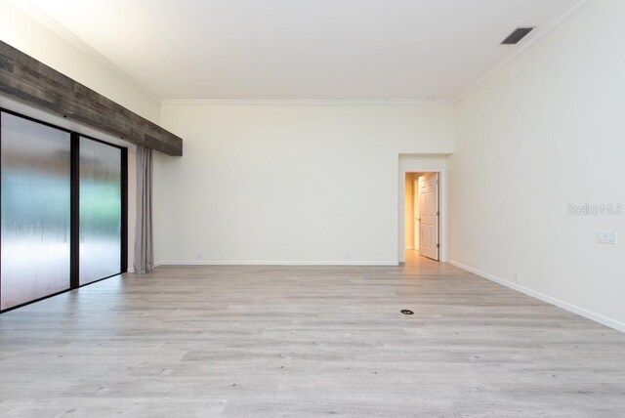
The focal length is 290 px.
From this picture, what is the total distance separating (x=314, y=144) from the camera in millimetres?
6230

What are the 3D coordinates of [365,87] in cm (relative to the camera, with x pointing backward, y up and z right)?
(-542, 225, 99)

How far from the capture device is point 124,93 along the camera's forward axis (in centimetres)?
496

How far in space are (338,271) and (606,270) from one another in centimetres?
362

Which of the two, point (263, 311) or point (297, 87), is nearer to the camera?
point (263, 311)

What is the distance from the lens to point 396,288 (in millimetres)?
4328

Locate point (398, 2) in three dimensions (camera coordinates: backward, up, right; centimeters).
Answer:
(-322, 228, 95)

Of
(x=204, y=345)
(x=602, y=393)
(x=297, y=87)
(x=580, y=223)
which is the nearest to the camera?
(x=602, y=393)

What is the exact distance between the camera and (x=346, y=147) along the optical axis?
6.23 m

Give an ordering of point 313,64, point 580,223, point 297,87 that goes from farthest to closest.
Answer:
point 297,87 → point 313,64 → point 580,223

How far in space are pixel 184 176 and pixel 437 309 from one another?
5353 millimetres

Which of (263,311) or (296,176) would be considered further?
(296,176)

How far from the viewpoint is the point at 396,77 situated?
198 inches

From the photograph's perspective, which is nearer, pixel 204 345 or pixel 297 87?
pixel 204 345

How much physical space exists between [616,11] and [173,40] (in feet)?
16.3

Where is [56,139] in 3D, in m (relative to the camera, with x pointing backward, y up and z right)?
(-4.03, 0.96, -3.53)

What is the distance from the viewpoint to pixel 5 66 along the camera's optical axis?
2.56 meters

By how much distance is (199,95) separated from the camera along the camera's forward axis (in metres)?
5.84

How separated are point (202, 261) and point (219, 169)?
1.97 meters

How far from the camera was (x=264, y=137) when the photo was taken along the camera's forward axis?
622 cm

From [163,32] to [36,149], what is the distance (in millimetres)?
2205

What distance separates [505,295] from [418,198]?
4.33 metres

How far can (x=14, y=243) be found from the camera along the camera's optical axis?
343cm
